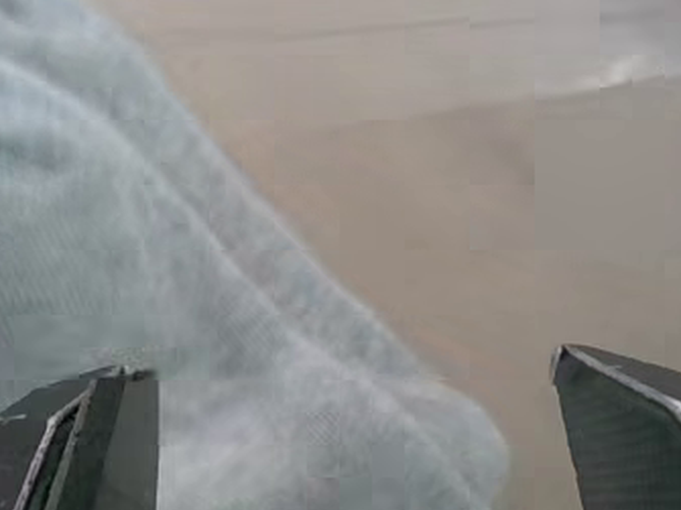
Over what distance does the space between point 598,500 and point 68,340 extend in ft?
0.29

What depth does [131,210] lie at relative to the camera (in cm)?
15.6

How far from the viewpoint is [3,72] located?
154mm

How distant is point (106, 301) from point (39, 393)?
70 mm

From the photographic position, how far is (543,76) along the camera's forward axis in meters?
0.30

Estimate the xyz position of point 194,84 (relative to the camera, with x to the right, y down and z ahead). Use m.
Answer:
(-0.038, -0.044, 0.213)

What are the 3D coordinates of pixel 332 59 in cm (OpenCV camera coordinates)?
(-0.3, -5.8, 24.8)

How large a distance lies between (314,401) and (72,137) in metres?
0.07

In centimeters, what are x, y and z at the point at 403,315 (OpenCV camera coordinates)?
(1.5, 1.5, 19.6)

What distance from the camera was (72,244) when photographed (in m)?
0.14

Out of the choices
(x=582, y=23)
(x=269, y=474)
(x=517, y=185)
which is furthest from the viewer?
(x=582, y=23)

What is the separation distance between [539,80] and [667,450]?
238 mm

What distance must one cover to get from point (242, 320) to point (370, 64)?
0.396 ft

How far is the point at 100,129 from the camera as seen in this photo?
0.17 metres

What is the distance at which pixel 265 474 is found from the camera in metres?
0.14

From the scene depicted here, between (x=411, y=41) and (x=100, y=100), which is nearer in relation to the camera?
(x=100, y=100)

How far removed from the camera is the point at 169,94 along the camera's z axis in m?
0.19

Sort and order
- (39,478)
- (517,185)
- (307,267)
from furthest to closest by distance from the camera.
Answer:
1. (517,185)
2. (307,267)
3. (39,478)

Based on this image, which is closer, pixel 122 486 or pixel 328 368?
pixel 122 486

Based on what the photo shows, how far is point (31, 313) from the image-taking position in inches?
4.62

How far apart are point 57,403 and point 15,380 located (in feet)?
0.15

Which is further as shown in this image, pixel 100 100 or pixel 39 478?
pixel 100 100

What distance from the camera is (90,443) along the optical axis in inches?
2.72
